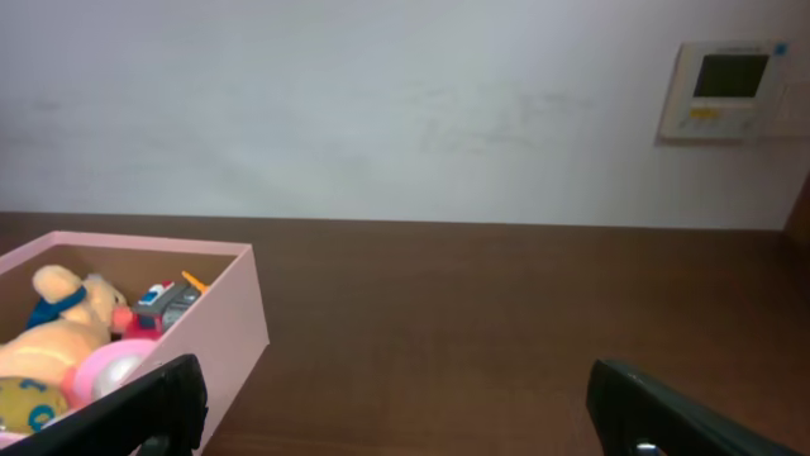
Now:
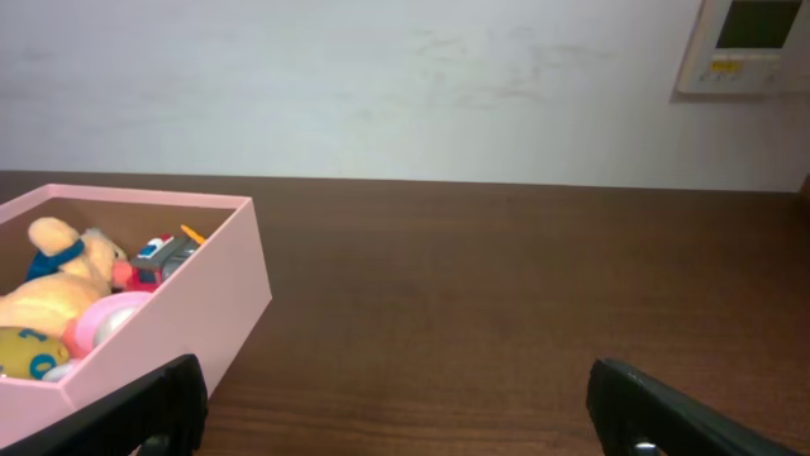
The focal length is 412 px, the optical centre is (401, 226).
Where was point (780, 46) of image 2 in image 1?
[752, 95]
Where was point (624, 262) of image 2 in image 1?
[616, 303]
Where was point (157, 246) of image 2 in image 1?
[158, 292]
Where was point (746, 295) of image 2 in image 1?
[736, 336]
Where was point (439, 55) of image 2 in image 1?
[433, 103]
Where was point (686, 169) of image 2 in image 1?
[673, 209]
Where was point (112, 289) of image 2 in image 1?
[111, 335]
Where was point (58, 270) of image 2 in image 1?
[59, 317]
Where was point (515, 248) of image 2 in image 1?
[509, 290]
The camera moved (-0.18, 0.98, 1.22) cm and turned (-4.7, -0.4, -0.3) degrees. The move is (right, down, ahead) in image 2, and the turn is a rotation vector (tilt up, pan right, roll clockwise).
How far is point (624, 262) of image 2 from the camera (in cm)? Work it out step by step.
In image 1: (616, 303)
Lens distortion: small
Corrected for the turn = (616, 303) rotated by (4.7, 0.4, 0.3) degrees = (617, 270)
Disparity in y = 270 − 262 = 8 px, too small to triangulate
Depth by eye ≈ 43.8 cm
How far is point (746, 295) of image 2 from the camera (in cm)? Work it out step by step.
In image 1: (736, 336)
Lens distortion: small
Corrected for the turn = (736, 336) rotated by (4.7, 0.4, 0.3) degrees = (734, 303)
Disparity in x = 734 − 746 = -12 px
Pixels from centre = 734 − 401 = 333 px
Depth = (focal length × move right − pixels from centre × move ahead) / disparity = (412 × (-0.18) − 333 × 1.22) / (-12) = (-74.16 − 406.26) / (-12) = -480.42 / (-12) = 40.0 cm
